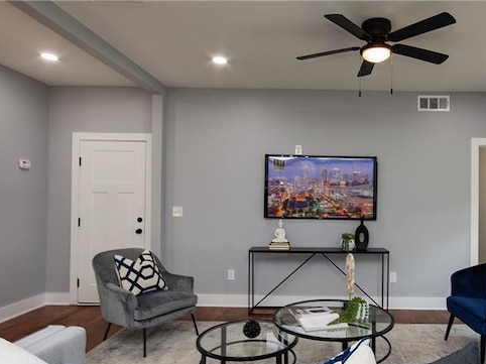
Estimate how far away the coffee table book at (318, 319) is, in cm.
260.4
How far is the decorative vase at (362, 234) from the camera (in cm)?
427.7
